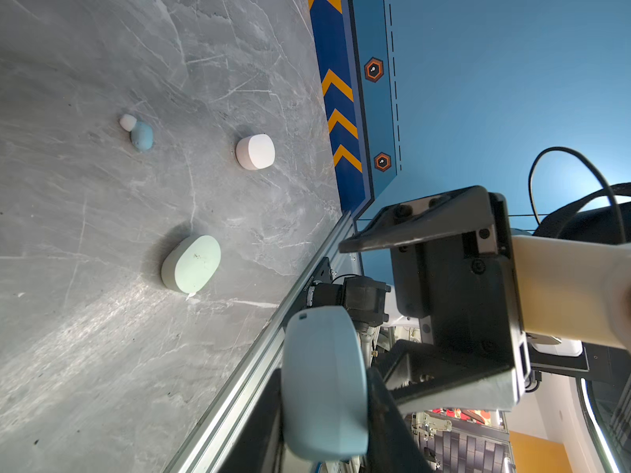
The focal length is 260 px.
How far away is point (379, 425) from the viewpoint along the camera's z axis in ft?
0.228

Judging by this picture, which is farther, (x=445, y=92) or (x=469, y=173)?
(x=469, y=173)

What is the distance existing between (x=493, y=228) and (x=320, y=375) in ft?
0.408

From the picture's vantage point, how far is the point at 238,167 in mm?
351

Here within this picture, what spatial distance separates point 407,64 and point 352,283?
460 millimetres

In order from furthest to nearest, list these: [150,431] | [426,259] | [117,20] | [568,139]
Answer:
[568,139], [150,431], [117,20], [426,259]

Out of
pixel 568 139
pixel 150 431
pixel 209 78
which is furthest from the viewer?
pixel 568 139

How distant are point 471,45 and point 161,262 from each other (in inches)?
25.45

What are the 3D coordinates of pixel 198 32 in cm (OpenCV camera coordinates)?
(-12.7, -20.9, 29.3)

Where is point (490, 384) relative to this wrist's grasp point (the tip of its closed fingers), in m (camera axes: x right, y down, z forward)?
(0.082, 0.018, 0.031)

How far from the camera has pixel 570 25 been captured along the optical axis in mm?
449

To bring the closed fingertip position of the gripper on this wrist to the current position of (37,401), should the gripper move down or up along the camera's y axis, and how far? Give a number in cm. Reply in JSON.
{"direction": "down", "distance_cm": 5.2}

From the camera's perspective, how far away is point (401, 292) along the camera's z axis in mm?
181

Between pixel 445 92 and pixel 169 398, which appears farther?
pixel 445 92

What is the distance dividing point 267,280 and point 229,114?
223mm

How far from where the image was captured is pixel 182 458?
28.4cm

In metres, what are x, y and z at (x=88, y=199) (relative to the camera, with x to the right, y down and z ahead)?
(-0.170, -0.026, 0.206)

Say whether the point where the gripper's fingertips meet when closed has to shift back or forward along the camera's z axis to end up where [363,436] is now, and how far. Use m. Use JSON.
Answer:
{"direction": "back", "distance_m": 0.022}

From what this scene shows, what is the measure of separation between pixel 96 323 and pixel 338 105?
617 mm

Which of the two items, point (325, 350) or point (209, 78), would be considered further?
point (209, 78)

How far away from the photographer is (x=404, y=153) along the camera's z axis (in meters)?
0.646

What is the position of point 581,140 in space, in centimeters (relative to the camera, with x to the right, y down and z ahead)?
(54.2, -18.3, 51.3)

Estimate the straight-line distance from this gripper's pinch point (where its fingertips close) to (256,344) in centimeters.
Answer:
32.7

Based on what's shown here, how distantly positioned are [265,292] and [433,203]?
30.7 cm

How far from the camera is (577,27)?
0.447m

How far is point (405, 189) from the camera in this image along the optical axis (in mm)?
685

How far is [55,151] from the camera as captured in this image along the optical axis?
0.188m
